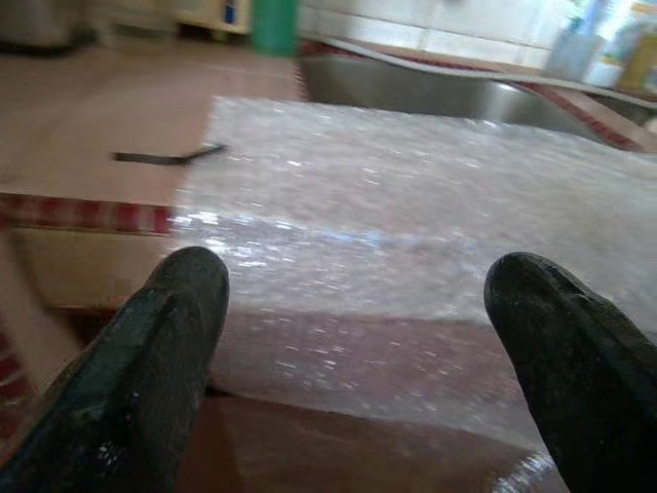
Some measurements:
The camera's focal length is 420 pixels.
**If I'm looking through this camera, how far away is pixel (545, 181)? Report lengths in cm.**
31.5 centimetres

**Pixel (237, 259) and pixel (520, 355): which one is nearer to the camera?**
pixel (520, 355)

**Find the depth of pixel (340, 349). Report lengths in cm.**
27.6 centimetres

